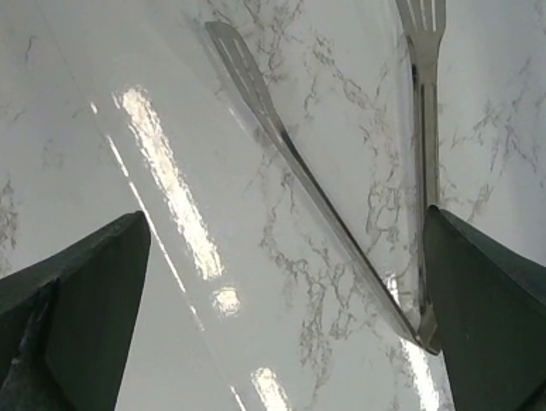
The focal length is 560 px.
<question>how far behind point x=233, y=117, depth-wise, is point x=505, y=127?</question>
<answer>4.1 inches, approximately.</answer>
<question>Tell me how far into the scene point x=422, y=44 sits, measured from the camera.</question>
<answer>Approximately 13.2 inches.</answer>
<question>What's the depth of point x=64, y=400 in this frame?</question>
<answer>It's roughly 3.9 inches from the lens.</answer>
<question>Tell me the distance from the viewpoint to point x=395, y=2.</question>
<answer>It's roughly 13.2 inches from the lens.</answer>
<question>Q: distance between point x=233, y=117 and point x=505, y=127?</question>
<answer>Looks like 8.8 inches.</answer>
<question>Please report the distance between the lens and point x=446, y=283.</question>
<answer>About 5.0 inches from the camera.</answer>
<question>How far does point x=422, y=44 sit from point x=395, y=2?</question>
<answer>roughly 1.2 inches</answer>
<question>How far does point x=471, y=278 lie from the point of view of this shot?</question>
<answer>Roughly 4.2 inches.</answer>
